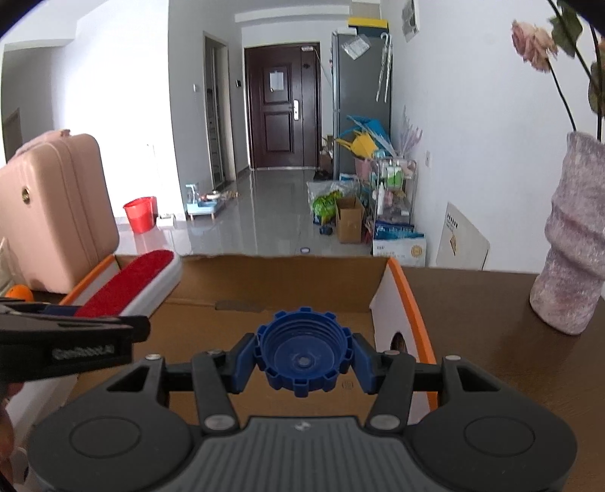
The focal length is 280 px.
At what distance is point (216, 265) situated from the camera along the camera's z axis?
0.933 ft

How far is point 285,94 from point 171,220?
2680mm

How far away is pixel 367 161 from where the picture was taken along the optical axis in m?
2.147

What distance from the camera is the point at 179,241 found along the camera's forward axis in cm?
226.1

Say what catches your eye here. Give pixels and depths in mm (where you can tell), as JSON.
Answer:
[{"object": "blue notched screw cap", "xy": [304, 354], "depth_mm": 138}, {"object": "mottled pink vase", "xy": [571, 242]}, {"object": "lint brush", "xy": [128, 286], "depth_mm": 185}]

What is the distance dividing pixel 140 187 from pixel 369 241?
2.248 m

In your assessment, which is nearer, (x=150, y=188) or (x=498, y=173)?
(x=498, y=173)

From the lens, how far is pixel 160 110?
6.491 feet

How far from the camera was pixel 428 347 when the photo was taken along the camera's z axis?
165mm

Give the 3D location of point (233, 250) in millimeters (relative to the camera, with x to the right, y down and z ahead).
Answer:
(-540, -174, 2098)

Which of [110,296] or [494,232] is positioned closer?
[110,296]

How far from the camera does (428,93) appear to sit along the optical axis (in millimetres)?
1264

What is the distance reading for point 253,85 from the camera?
11.829 feet

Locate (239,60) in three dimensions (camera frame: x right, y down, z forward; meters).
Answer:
(-0.976, -3.197, 3.261)

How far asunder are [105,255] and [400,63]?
2.417m

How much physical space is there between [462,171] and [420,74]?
2.975 feet

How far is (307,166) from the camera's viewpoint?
14.001 ft

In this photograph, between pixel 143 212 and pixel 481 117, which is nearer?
pixel 481 117
